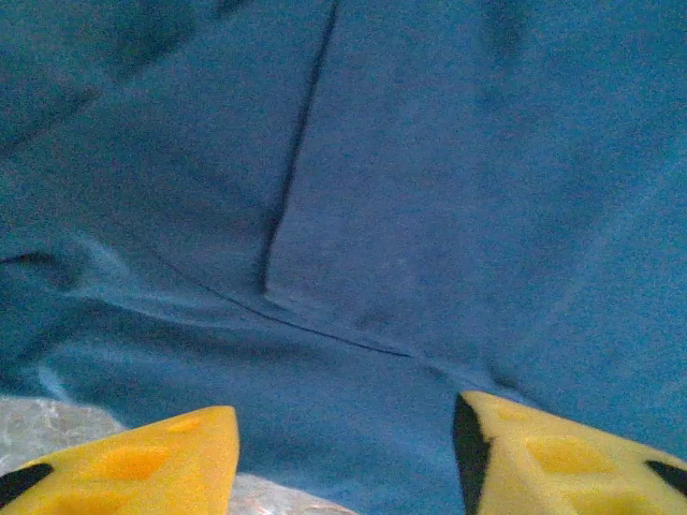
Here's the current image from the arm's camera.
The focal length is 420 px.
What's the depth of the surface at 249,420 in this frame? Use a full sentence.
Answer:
The surface at 249,420 appears at a camera distance of 7.4 inches.
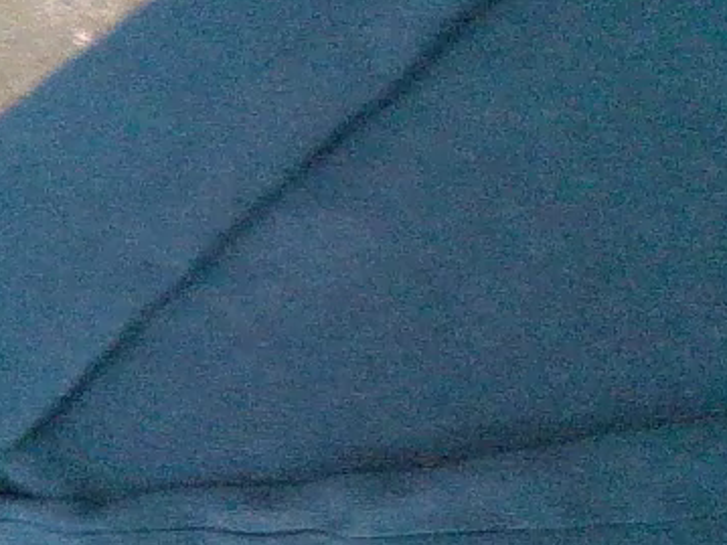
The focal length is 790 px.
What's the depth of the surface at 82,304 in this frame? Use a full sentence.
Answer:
The surface at 82,304 appears at a camera distance of 8.2 inches.
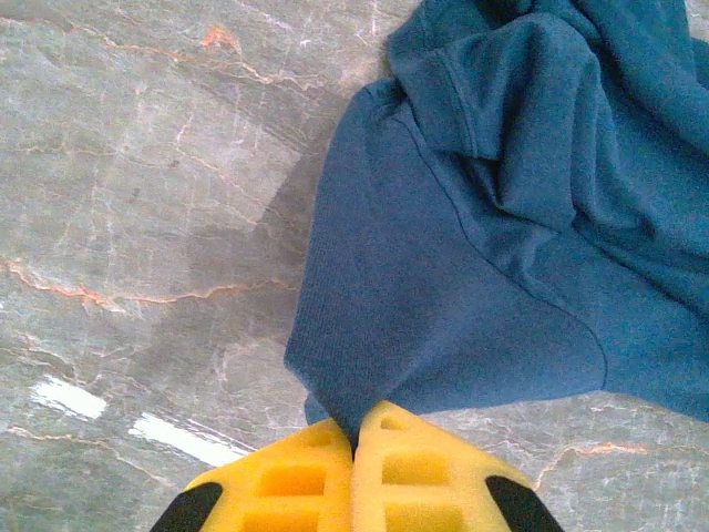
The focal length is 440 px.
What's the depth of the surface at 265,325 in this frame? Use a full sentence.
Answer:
The surface at 265,325 appears at a camera distance of 9.5 inches.
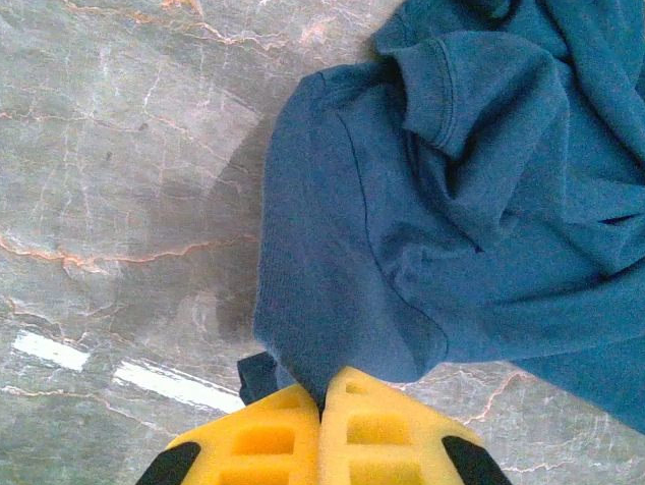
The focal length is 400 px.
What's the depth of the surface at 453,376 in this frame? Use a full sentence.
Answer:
The surface at 453,376 appears at a camera distance of 11.7 inches.
